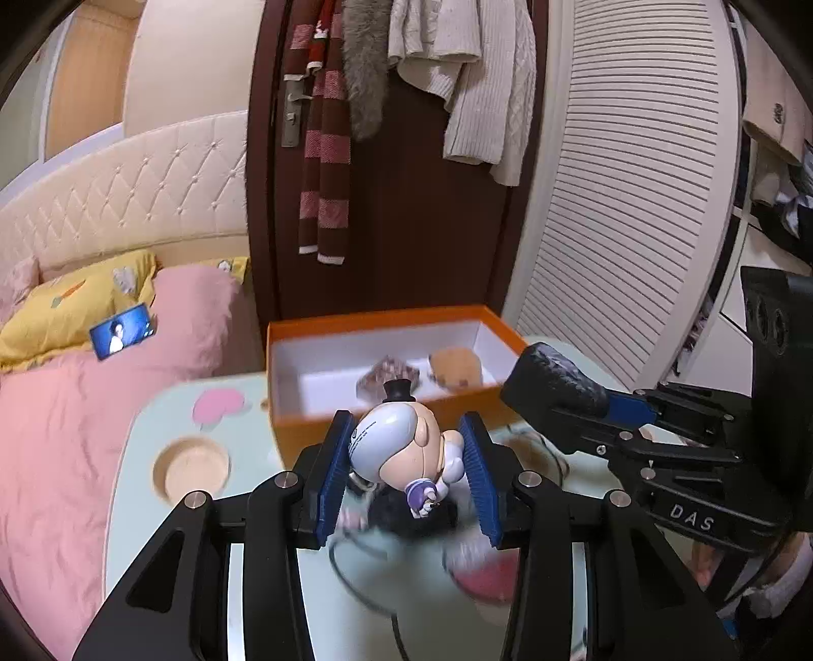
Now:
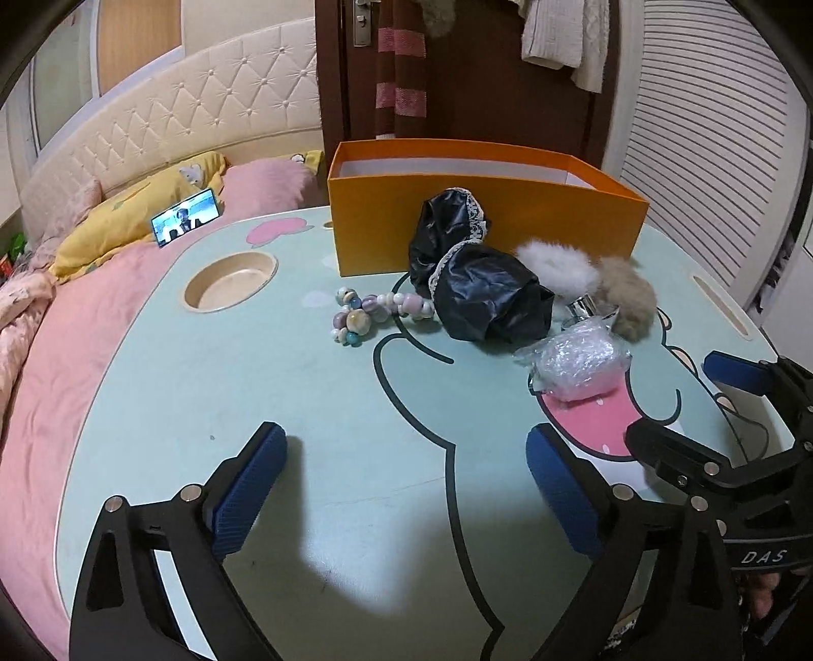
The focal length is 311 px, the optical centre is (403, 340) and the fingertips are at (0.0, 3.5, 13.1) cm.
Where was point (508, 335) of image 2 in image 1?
[426, 532]
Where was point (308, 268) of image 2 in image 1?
[257, 464]
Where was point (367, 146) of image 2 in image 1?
[298, 325]
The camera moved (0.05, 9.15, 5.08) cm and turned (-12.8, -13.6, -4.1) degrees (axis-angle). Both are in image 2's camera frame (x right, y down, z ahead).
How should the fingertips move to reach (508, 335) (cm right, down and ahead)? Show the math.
In image 1: (426, 532)
Lens distortion: too large to triangulate
Estimated depth ≈ 13.7 cm
Right of the camera ≈ 4.8 cm
Down from the camera ≈ -0.2 cm
From the fingertips = (right, down, depth) − fingertips = (4.8, -0.2, 13.7) − (0.0, 3.5, 13.1) = (4.8, -3.7, 0.6) cm
Is that point where the fingertips would close? no
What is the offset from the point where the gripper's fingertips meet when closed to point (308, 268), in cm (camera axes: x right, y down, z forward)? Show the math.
In image 1: (257, 464)
Lens distortion: too large to triangulate
Estimated depth ≈ 20.7 cm
Right of the camera ≈ -6.6 cm
Down from the camera ≈ -5.1 cm
From the fingertips = (right, down, depth) − fingertips = (-6.6, -5.1, 20.7) − (0.0, 3.5, 13.1) = (-6.6, -8.6, 7.6) cm
Is that point where the fingertips would close? no
